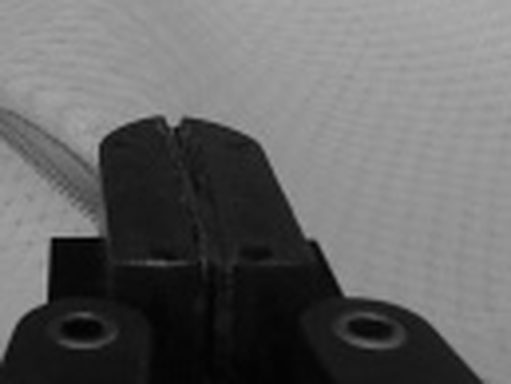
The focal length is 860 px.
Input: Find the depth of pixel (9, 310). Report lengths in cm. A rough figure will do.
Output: 21 centimeters
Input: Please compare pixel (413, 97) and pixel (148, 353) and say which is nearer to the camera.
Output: pixel (148, 353)
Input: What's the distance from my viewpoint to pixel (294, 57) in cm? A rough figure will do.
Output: 26 centimeters
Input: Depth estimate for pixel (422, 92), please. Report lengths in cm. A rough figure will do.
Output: 26 centimeters
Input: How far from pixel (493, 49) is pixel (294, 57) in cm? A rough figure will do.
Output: 6 centimeters
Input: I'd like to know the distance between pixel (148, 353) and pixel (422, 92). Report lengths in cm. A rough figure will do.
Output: 20 centimeters
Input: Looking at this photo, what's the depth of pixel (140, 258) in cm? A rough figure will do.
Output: 8 centimeters
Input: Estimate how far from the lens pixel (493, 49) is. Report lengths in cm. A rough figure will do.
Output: 27 centimeters
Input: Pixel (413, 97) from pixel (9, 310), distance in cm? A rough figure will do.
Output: 13 centimeters
